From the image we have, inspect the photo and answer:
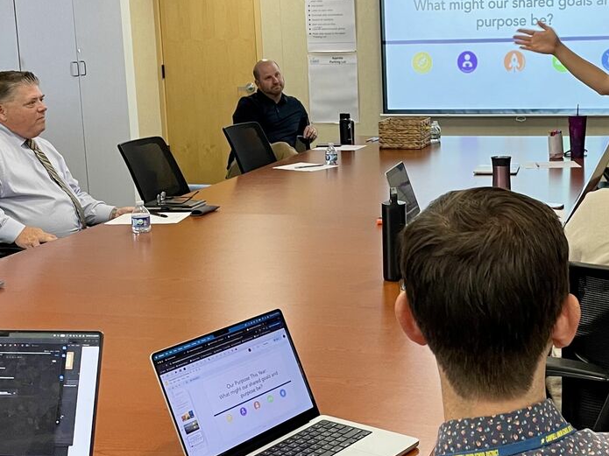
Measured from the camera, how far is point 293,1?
845 cm

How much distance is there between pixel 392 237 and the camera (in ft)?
8.64

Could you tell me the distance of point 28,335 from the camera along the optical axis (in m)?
1.62

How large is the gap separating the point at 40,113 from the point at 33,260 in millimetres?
1092

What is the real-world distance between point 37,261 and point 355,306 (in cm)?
123

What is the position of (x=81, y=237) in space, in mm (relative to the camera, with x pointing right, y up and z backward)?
(-788, -32, -3537)

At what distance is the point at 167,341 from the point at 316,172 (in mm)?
2670

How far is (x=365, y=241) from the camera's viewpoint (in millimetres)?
3163

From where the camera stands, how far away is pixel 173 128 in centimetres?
909

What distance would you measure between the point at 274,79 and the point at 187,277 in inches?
157

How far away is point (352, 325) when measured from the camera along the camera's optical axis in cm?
228

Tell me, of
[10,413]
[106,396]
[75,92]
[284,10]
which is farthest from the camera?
[284,10]

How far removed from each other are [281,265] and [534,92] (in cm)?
557

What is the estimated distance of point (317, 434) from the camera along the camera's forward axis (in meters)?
1.67

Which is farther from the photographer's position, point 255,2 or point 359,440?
point 255,2

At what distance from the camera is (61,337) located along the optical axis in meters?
1.62

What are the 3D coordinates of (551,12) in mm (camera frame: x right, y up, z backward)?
(2064, 1808, -7734)

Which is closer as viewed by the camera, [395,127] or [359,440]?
[359,440]

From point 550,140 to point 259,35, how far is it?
13.9 ft

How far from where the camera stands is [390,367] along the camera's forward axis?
1.99 m

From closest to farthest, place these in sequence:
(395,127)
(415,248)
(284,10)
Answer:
(415,248) < (395,127) < (284,10)

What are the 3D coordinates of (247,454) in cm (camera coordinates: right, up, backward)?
(-9, -38, -162)

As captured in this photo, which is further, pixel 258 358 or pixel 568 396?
pixel 568 396
